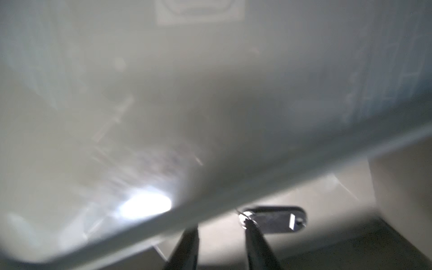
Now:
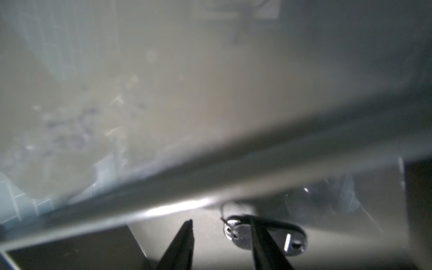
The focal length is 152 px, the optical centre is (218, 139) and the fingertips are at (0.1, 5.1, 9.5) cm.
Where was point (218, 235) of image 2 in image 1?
[235, 228]
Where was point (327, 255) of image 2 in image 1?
[323, 223]
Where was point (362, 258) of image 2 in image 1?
[348, 220]
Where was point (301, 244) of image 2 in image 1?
[303, 221]
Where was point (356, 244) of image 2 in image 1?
[341, 212]
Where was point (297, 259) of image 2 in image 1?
[301, 233]
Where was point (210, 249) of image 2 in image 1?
[229, 241]
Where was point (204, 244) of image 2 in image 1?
[223, 239]
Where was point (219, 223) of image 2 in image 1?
[235, 218]
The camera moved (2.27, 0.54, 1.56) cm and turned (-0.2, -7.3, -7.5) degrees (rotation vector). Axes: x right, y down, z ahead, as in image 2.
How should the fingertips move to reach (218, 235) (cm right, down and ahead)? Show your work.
Match in image 1: (235, 228)
Lens distortion: small
Corrected for the turn = (235, 228) rotated by (0.2, 7.3, 7.5) degrees = (243, 232)
Shift in x = 243 - 218 = 25 px
Pixels from centre = 243 - 218 = 25 px
Depth = (focal length * move right - pixels from centre * move ahead) / shift = (152 * 2.27 - 25 * 1.56) / 25 = (345.04 - 39) / 25 = 306.04 / 25 = 12.2 cm
Right of the camera ~ 0.0 cm
Down from the camera ~ 7.2 cm
Offset = (right, down, depth) - fingertips = (0.0, 7.2, 12.2) - (0.1, 5.1, 9.5) = (-0.1, 2.1, 2.7) cm
Would closing now pinch that exact spot? no
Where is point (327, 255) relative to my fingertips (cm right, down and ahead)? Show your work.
Match in image 1: (323, 223)
Lens distortion: small
Corrected for the turn = (323, 223) rotated by (0.2, 7.3, 7.5) degrees = (341, 246)
Shift in x = 341 - 327 = 14 px
Pixels from centre = 341 - 218 = 123 px
Depth = (focal length * move right - pixels from centre * move ahead) / shift = (152 * 2.27 - 123 * 1.56) / 14 = (345.04 - 191.88) / 14 = 153.16 / 14 = 10.9 cm
Right of the camera ~ 7.9 cm
Down from the camera ~ 7.7 cm
Offset = (right, down, depth) - fingertips = (7.9, 7.7, 10.9) - (0.1, 5.1, 9.5) = (7.8, 2.6, 1.4) cm
Would closing now pinch that exact spot? no
